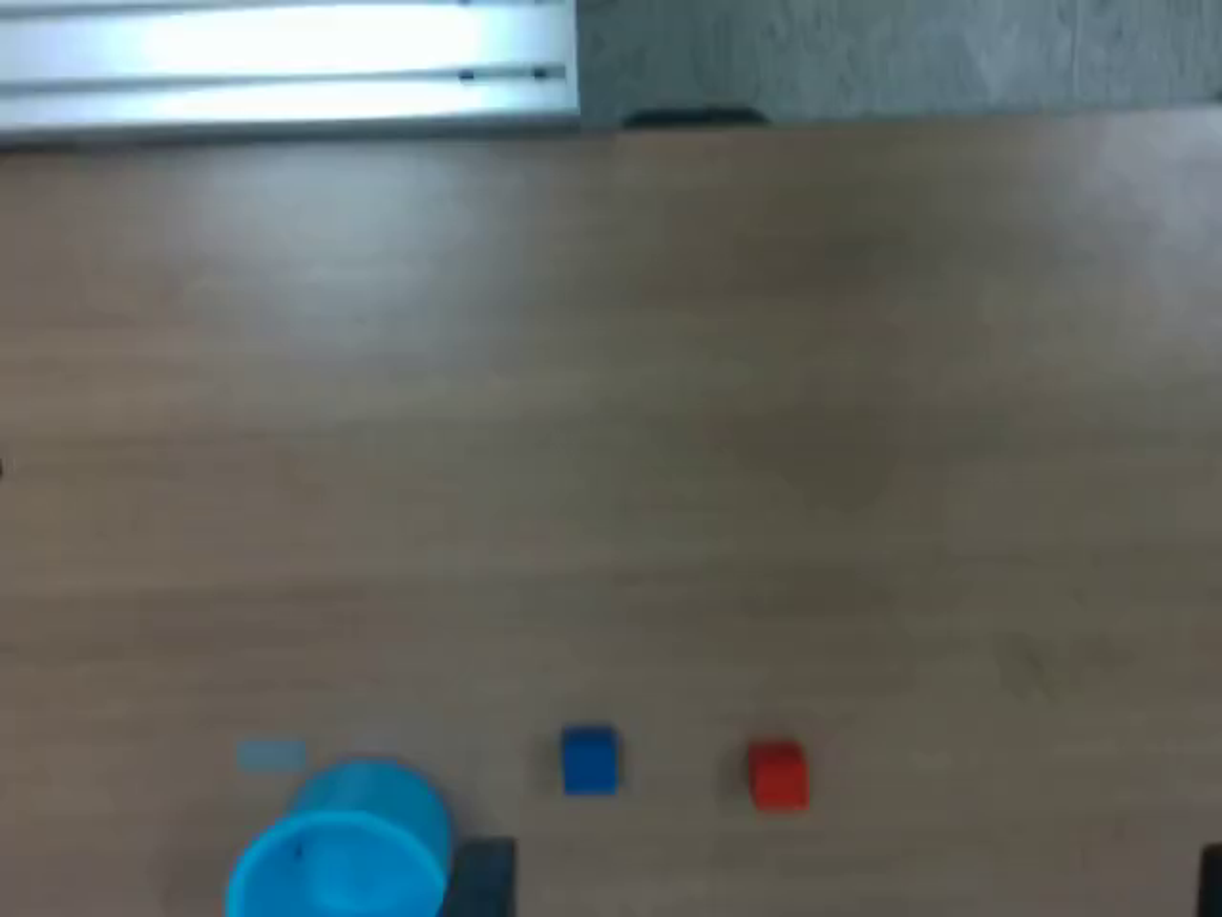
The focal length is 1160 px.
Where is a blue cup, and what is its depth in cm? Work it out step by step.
Location: (358, 849)
Edges: (258, 837), (451, 837)
Span in pixels = 451 - 258 = 193 px
Real span ~ 9.5 cm
Depth = focal length * real span / span in pixels = 1160 * 9.5 / 193 = 57.1 cm
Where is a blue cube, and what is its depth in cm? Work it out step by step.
Location: (587, 746)
Edges: (588, 726), (591, 793)
Span in pixels = sqrt((591 - 588)**2 + (793 - 726)**2) = 67 px
Real span ~ 3.3 cm
Depth = focal length * real span / span in pixels = 1160 * 3.3 / 67 = 57.1 cm
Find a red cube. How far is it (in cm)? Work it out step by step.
Location: (778, 768)
Edges: (779, 742), (779, 812)
Span in pixels = 812 - 742 = 70 px
Real span ~ 3.4 cm
Depth = focal length * real span / span in pixels = 1160 * 3.4 / 70 = 56.3 cm
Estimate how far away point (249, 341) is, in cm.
54.5
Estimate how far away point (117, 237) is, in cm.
53.5
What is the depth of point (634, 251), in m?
0.543
